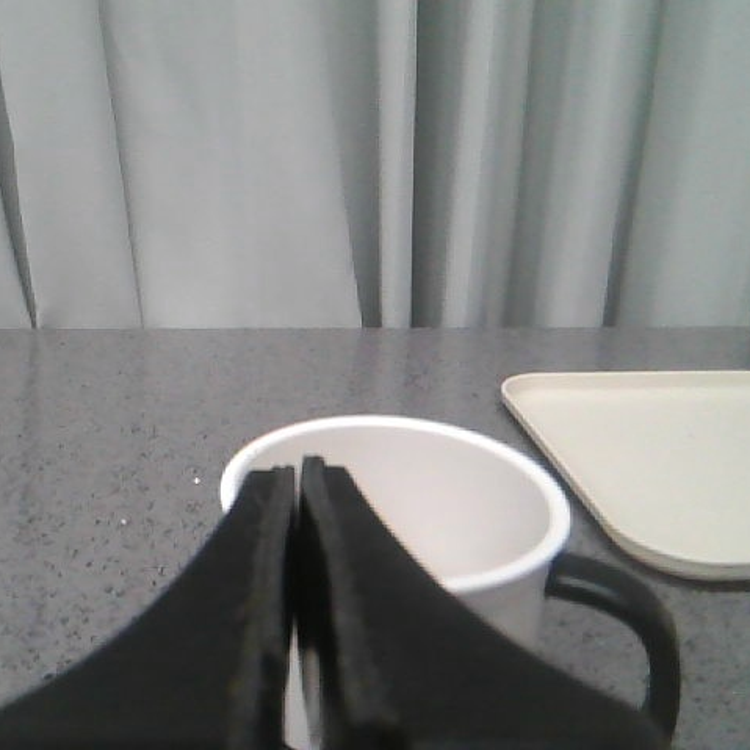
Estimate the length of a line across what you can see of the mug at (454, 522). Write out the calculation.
Real span ~ 12.2 cm
Endpoints: (272, 430), (673, 634)
Apparent span = sqrt((673 - 272)**2 + (634 - 430)**2) = 450 px
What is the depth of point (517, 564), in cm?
18.0
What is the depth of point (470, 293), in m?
0.681
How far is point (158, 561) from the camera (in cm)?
32.8
